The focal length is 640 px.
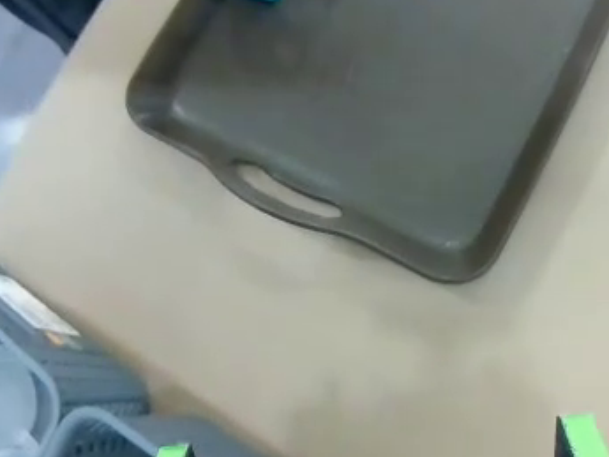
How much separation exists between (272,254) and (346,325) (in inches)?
2.74

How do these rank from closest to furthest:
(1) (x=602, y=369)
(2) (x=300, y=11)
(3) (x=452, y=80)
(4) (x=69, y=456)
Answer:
(4) (x=69, y=456), (1) (x=602, y=369), (3) (x=452, y=80), (2) (x=300, y=11)

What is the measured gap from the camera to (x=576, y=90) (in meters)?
0.37

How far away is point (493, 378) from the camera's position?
0.38 meters

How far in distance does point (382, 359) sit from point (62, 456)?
0.20 meters

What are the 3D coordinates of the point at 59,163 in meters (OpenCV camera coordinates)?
(-0.197, -0.054, 0.491)

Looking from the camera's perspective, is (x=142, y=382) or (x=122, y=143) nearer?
(x=142, y=382)

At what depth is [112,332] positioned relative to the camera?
0.45 meters

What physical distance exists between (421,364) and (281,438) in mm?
104

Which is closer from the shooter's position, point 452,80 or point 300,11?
point 452,80

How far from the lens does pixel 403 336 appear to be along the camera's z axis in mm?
402

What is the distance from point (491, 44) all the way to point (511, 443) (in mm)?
267

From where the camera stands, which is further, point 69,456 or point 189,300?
point 189,300

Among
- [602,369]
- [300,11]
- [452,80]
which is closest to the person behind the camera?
[602,369]

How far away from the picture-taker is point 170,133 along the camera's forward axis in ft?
1.46

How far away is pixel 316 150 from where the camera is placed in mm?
435

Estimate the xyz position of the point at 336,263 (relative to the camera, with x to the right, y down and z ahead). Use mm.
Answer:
(21, 23, 421)

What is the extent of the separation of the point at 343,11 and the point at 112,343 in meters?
0.29

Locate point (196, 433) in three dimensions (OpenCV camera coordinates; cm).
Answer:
(-6.5, 12.2, 36.8)

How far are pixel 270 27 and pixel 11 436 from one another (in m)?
0.35

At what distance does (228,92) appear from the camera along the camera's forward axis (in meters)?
0.46

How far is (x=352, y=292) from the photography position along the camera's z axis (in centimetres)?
41.5

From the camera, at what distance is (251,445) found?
41.1 cm
